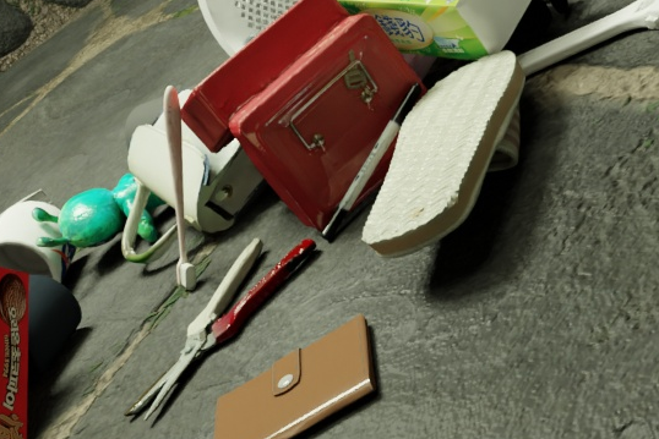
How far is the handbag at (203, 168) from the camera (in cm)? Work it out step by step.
Opposite edges: (140, 104), (235, 221)
Actual span across the line of sight ≈ 14.7 cm
Span in pixels = √((235 − 140)² + (221 − 104)²) = 151 px
Focal length ≈ 1120 px
Depth = focal length × actual span ÷ span in pixels = 1120 × 14.7 ÷ 151 = 109.0 cm
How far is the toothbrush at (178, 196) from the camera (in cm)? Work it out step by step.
Opposite edges: (168, 86), (187, 290)
Actual span across the line of sight ≈ 17.9 cm
Span in pixels = √((187 − 168)² + (290 − 86)²) = 205 px
Depth = focal length × actual span ÷ span in pixels = 1120 × 17.9 ÷ 205 = 97.8 cm
